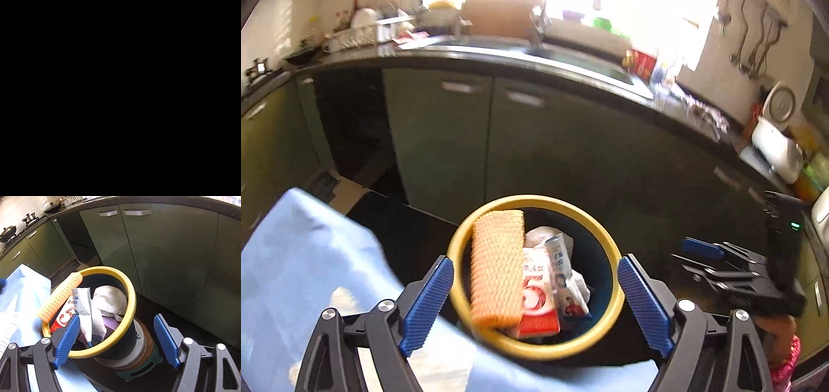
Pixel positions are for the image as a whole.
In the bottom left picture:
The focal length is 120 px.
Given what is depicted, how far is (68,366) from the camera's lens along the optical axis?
0.737 feet

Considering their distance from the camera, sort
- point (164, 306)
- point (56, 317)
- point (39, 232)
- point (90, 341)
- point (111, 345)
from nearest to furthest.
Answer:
point (111, 345), point (90, 341), point (56, 317), point (164, 306), point (39, 232)

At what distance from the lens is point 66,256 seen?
1618mm

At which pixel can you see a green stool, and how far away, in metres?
(139,368), 0.475 metres

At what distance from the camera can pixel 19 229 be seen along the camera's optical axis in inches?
48.33

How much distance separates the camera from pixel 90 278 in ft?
1.113

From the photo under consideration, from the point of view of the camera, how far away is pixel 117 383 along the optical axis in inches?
25.54

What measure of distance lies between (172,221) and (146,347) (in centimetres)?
48.1

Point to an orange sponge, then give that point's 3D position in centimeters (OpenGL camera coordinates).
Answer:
(60,300), at (-13.0, -1.5, -25.0)

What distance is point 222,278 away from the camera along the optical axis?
33.8 centimetres

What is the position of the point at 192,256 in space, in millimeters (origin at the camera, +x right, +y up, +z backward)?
(265, 131, -388)

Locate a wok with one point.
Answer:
(8,234)

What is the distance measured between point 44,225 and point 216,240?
1.696m

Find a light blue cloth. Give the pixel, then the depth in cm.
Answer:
[23,306], 25.2 cm

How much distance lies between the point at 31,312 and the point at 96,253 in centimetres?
82.0

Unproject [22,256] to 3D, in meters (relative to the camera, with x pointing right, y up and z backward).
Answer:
(-1.232, 0.446, -1.156)

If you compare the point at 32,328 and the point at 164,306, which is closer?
the point at 32,328

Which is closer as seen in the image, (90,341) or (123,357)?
(90,341)

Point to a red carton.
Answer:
[63, 317]

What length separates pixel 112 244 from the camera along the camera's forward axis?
28.39 inches

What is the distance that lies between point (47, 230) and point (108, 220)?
46.39 inches

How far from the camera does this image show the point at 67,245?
146.5 cm
